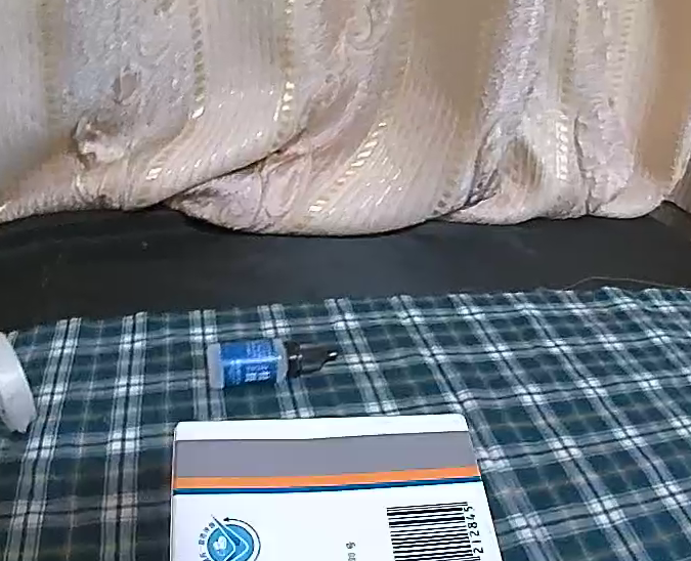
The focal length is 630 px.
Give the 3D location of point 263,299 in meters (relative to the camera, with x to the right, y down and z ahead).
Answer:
(-0.046, 0.010, 0.359)

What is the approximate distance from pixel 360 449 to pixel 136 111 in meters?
0.358

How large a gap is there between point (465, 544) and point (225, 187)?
347mm

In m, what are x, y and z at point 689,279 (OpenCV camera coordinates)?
(0.266, -0.012, 0.442)

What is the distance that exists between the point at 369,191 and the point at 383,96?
3.00 inches

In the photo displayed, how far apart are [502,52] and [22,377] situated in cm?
33.4

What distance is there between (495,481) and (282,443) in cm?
14.5

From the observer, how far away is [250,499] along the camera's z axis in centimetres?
11.3

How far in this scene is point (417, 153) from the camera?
433 millimetres

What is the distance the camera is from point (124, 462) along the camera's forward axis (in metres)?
0.237

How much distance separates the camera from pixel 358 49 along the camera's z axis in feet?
1.438

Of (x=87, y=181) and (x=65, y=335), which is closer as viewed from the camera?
(x=65, y=335)

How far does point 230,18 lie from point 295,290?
7.73 inches

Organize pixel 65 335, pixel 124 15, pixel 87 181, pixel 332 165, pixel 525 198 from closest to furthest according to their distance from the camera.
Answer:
1. pixel 65 335
2. pixel 124 15
3. pixel 87 181
4. pixel 332 165
5. pixel 525 198

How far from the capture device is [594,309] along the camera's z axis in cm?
37.7

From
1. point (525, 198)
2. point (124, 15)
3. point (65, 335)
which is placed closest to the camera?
point (65, 335)

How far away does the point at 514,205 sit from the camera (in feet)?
1.595

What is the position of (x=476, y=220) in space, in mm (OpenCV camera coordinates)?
(100, -48, 480)

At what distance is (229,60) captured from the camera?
41.7cm

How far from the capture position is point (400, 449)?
0.410 ft

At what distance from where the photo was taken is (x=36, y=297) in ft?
1.156

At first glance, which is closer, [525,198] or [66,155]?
[66,155]
